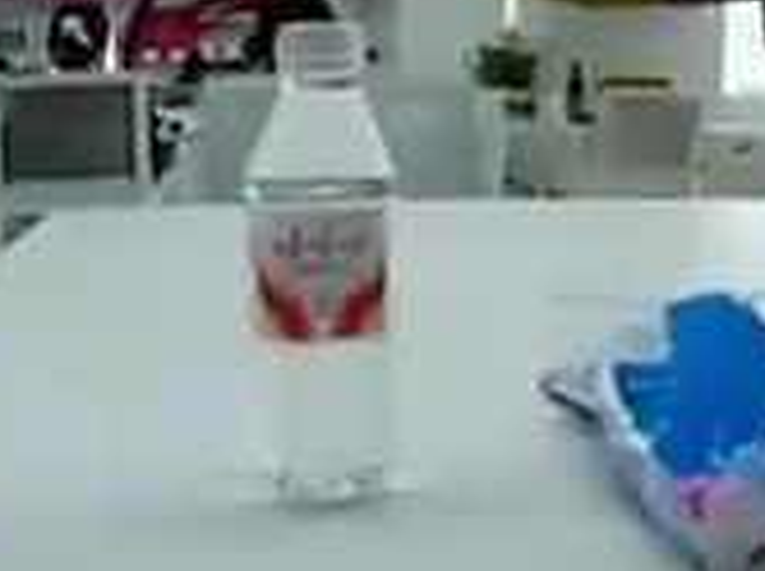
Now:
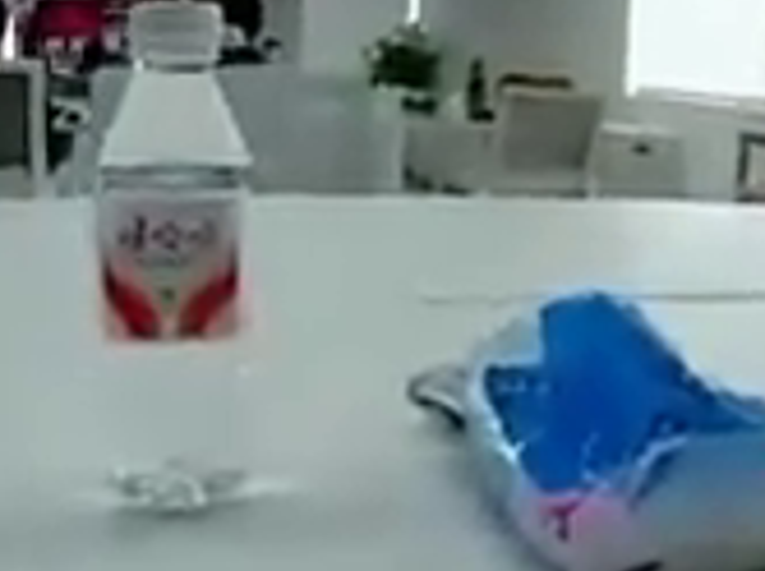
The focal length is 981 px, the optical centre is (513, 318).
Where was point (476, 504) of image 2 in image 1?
[612, 492]
